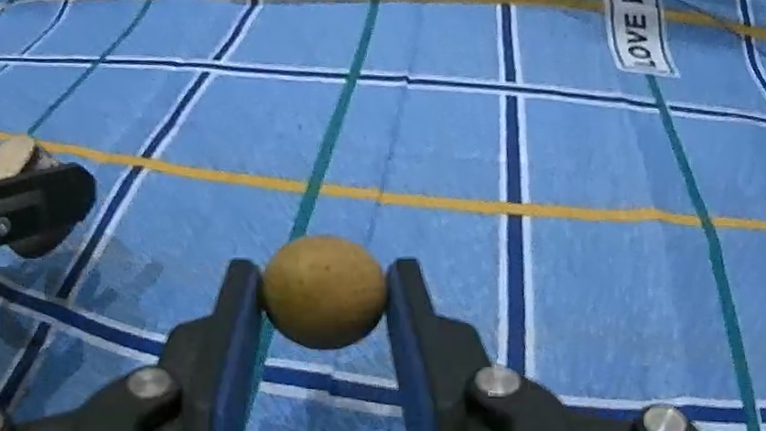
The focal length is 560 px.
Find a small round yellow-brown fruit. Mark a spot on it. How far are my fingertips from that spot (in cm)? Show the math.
Where the fingertips would meet: pixel (322, 291), depth ≈ 12.9 cm
Small round yellow-brown fruit: pixel (326, 290), depth ≈ 10.8 cm
Forward = object depth - fingertip depth = 10.8 - 12.9 = -2.1 cm
Right of the fingertips ≈ 0.1 cm
Down from the fingertips ≈ -0.6 cm
Total distance = √(forward² + right² + down²) = √((-2.1)² + 0.1² + (-0.6)²) = 2.2 cm
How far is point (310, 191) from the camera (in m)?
0.21
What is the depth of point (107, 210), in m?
0.22
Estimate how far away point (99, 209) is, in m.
0.22
